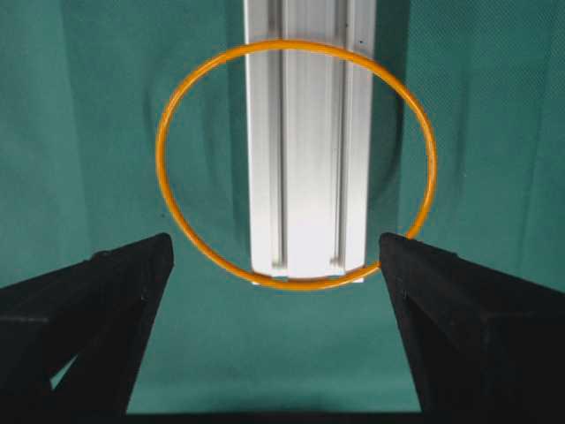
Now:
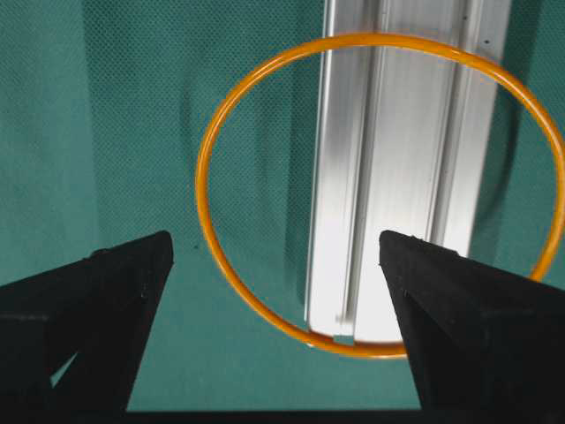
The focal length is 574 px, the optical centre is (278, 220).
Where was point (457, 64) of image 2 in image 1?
[342, 59]
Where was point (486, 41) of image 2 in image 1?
[361, 42]
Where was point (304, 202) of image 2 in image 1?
[245, 175]
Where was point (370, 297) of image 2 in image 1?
[299, 244]
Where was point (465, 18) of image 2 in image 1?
[346, 25]
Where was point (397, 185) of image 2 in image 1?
[309, 154]
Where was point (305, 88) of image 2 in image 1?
[238, 85]
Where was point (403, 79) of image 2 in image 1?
[304, 73]
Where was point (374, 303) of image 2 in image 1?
[303, 248]
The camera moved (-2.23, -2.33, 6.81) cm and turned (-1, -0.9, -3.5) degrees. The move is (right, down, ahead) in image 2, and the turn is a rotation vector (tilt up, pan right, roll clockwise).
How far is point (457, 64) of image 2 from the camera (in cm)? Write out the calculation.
In image 1: (342, 59)
Lens distortion: small
Corrected for the turn = (342, 59) rotated by (1, 0.9, 3.5) degrees = (362, 52)
Parallax in x = 362 - 457 = -95 px
Pixels from centre = 362 - 278 = 84 px
Depth = (focal length · move right - pixels from centre · move ahead) / parallax = (574 · (-2.23) - 84 · 6.81) / (-95) = (-1280.02 - 572.04) / (-95) = -1852.06 / (-95) = 19.5 cm
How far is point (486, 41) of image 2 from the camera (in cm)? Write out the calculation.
In image 1: (361, 42)
Lens distortion: small
Corrected for the turn = (361, 42) rotated by (1, 0.9, 3.5) degrees = (382, 36)
Parallax in x = 382 - 486 = -104 px
Pixels from centre = 382 - 278 = 104 px
Depth = (focal length · move right - pixels from centre · move ahead) / parallax = (574 · (-2.23) - 104 · 6.81) / (-104) = (-1280.02 - 708.24) / (-104) = -1988.26 / (-104) = 19.1 cm
